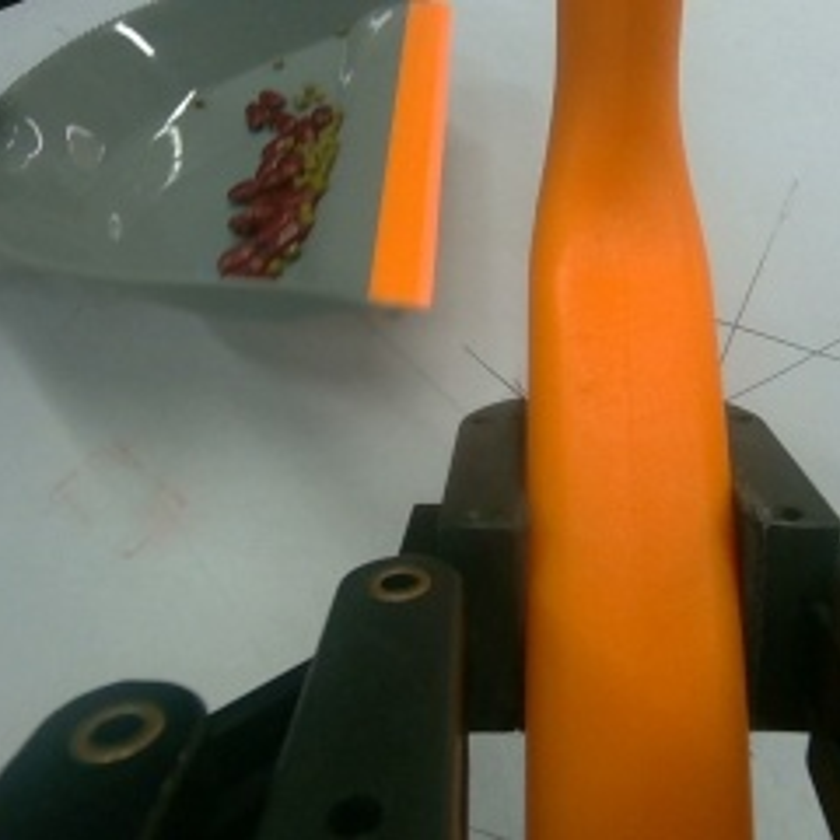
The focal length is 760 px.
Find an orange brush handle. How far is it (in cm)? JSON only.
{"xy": [638, 726], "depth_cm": 7.4}
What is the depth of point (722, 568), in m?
0.080
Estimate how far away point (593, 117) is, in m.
0.100
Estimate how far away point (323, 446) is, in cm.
24.9
